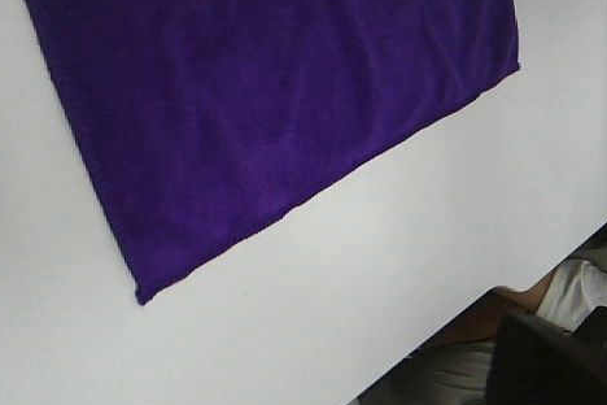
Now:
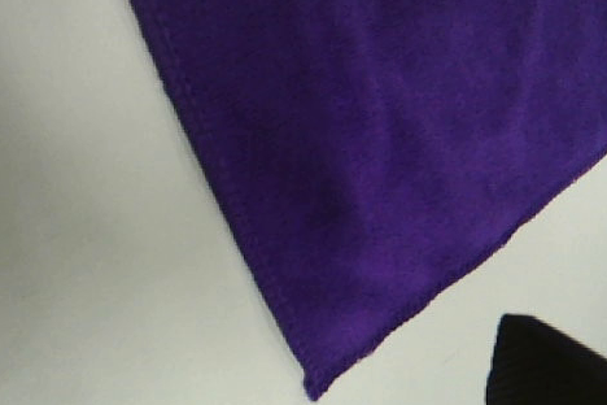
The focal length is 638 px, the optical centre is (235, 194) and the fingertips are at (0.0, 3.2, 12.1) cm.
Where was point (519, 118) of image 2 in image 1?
[291, 133]
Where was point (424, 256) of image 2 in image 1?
[223, 215]
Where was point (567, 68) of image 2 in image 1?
[324, 105]
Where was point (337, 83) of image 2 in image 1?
[164, 91]
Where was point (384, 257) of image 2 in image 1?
[194, 211]
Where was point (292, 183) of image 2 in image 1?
[131, 149]
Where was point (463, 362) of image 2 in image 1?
[255, 297]
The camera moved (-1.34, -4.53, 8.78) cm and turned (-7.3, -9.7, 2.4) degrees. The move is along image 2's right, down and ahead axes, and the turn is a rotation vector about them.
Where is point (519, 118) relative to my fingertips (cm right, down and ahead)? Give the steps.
Same point in image 1: (291, 133)
Lens distortion: small
With the camera's turn undone = (291, 133) rotated by (7.3, 9.7, -2.4) degrees = (401, 41)
Shift in x = 401 - 519 = -118 px
Pixels from centre = 401 - 235 = 166 px
Depth = (focal length * move right - pixels from centre * move ahead) / shift = (638 * (-1.34) - 166 * 8.78) / (-118) = (-854.92 - 1457.48) / (-118) = -2312.4 / (-118) = 19.6 cm
Right of the camera = (x - centre x) * depth / focal length = (519 - 235) * 19.6 / 638 = 8.7 cm
Down from the camera = (y - centre y) * depth / focal length = (118 - 194) * 19.6 / 638 = -2.3 cm
From the fingertips = (right, down, depth) - fingertips = (8.7, -2.3, 19.6) - (0.0, 3.2, 12.1) = (8.7, -5.5, 7.5) cm
If I closed now, would that point be between the fingertips? no
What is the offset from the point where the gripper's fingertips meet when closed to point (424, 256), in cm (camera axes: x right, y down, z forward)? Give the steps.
Same point in image 1: (223, 215)
Lens distortion: small
With the camera's turn undone = (223, 215) rotated by (7.3, 9.7, -2.4) degrees = (331, 131)
Shift in y = 131 - 256 = -125 px
Pixels from centre = 131 - 194 = -63 px
Depth = (focal length * move down - pixels from centre * move ahead) / shift = (638 * (-4.53) - (-63) * 8.78) / (-125) = (-2890.14 - (-553.14)) / (-125) = -2337 / (-125) = 18.7 cm
Right of the camera = (x - centre x) * depth / focal length = (424 - 235) * 18.7 / 638 = 5.5 cm
Down from the camera = (y - centre y) * depth / focal length = (256 - 194) * 18.7 / 638 = 1.8 cm
From the fingertips = (right, down, depth) - fingertips = (5.5, 1.8, 18.7) - (0.0, 3.2, 12.1) = (5.5, -1.4, 6.6) cm
If I closed now, would that point be between the fingertips? no
